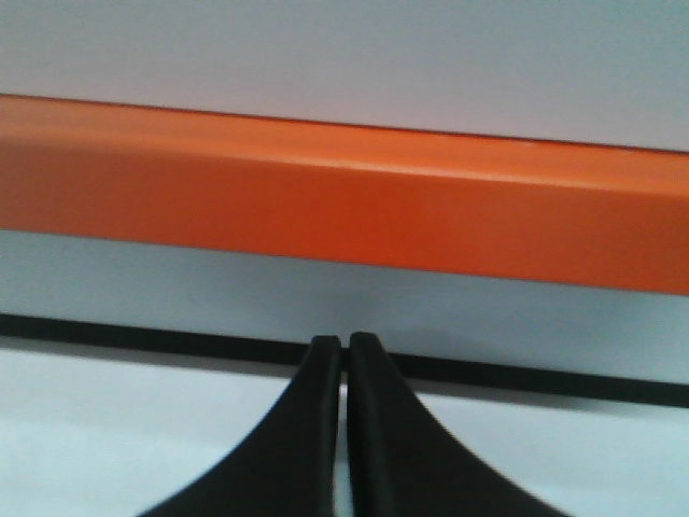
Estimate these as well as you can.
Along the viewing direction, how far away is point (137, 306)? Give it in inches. 5.4 in.
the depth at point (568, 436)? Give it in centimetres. It's 13.4 cm away.
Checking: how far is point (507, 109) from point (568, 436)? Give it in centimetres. Best guess: 8.6 cm.
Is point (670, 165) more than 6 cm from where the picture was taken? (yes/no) yes
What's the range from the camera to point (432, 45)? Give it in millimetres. Approximately 87 mm.
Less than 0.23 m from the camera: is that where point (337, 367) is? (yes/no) yes
